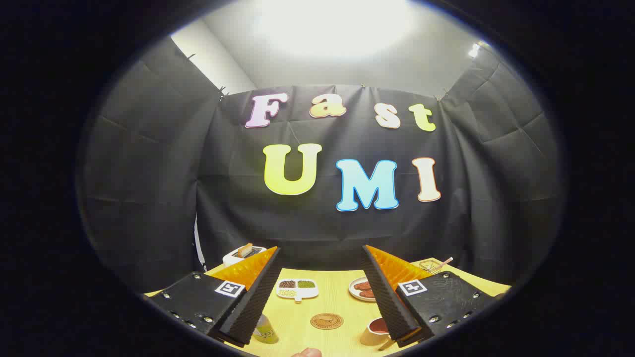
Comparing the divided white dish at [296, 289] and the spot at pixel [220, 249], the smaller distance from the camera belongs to the divided white dish at [296, 289].
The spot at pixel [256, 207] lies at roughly 78 centimetres from the camera.
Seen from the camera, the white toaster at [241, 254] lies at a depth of 48 centimetres.
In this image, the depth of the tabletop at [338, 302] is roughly 40 centimetres.
